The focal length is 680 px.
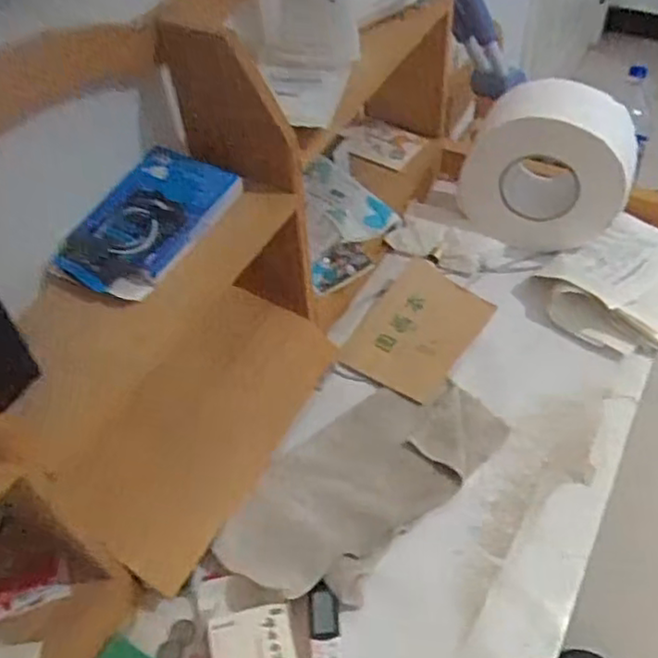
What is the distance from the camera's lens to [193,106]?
646 millimetres

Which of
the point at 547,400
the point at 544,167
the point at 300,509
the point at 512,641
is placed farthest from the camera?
the point at 544,167

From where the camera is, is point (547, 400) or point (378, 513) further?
point (547, 400)

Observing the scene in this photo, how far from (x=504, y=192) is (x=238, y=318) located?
0.395 metres

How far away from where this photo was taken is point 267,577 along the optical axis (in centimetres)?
64.0

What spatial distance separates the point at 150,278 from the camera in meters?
0.583

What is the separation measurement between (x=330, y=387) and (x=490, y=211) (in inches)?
13.19

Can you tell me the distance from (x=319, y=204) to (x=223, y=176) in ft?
0.648

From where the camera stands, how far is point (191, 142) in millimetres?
691

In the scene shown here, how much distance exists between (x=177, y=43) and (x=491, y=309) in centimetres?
50.7

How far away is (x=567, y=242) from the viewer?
0.921 m

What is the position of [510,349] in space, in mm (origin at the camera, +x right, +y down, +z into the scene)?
(221, 25, 828)

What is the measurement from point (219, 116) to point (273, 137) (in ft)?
0.185

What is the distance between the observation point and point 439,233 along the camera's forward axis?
37.48 inches

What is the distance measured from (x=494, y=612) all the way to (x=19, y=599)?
433 mm

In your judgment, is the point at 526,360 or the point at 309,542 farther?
the point at 526,360

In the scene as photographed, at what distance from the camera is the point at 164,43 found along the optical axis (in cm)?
59.4

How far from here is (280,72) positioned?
76.8cm

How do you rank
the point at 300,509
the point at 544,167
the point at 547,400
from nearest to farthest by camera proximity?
the point at 300,509 < the point at 547,400 < the point at 544,167

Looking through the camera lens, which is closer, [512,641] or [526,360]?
[512,641]

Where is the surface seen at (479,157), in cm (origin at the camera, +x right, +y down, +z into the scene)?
(19.3, -21.9, 87.2)

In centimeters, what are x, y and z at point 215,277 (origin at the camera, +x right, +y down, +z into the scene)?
(-12.7, -5.8, 75.7)

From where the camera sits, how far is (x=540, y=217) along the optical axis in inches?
35.87
